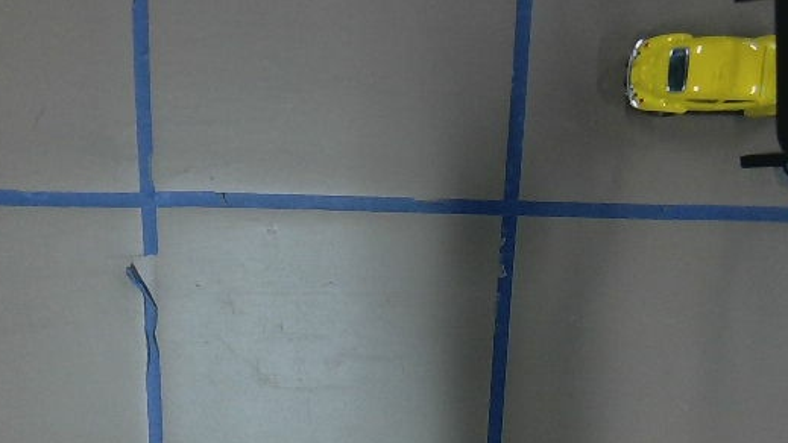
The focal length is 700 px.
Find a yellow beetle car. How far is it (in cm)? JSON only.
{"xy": [677, 72], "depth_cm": 41.7}
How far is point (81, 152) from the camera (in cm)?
46.6
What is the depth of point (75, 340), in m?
0.493
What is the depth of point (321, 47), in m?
0.449
